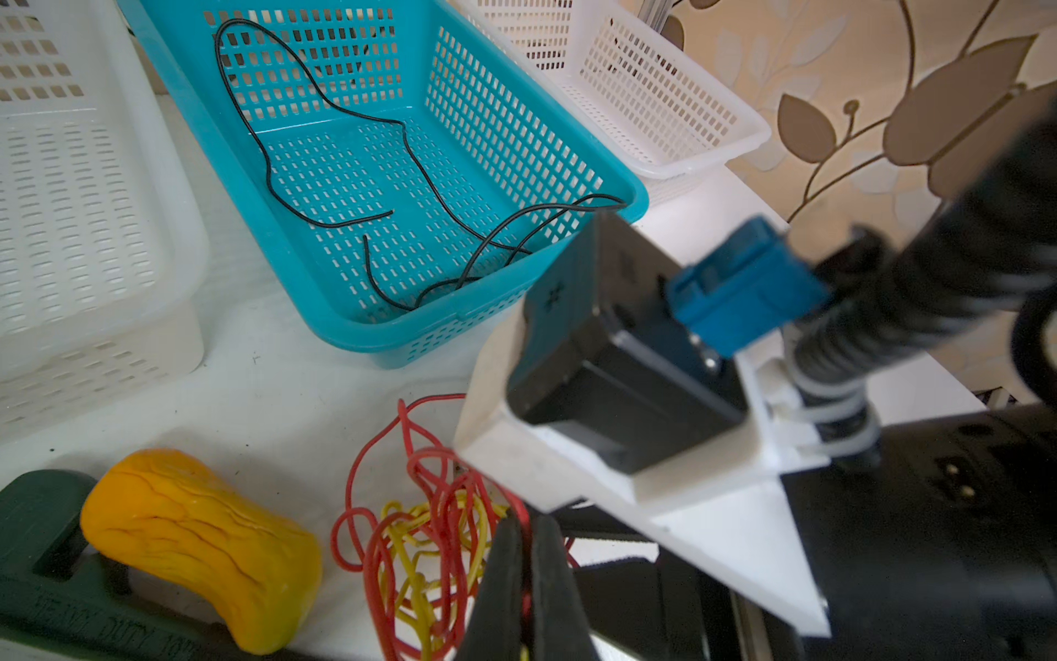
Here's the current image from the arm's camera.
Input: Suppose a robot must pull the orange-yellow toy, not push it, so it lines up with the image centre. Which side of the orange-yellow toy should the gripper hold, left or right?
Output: right
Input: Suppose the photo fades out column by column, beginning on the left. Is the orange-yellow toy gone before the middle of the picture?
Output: yes
